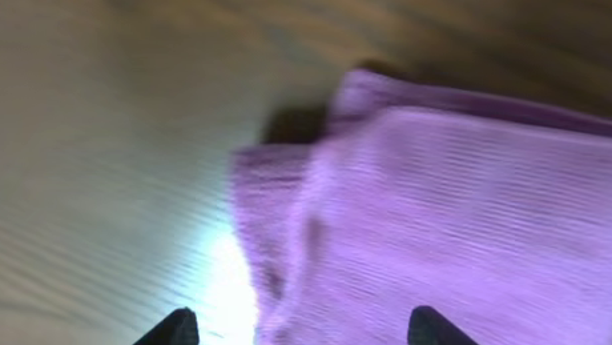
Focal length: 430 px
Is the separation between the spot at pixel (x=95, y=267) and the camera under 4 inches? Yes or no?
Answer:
no
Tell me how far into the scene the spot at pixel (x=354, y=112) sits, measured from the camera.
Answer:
about 7.5 inches
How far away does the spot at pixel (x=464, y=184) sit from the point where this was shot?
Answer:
about 6.9 inches
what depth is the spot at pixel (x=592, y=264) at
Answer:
about 7.1 inches
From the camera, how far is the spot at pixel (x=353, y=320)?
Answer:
about 7.9 inches
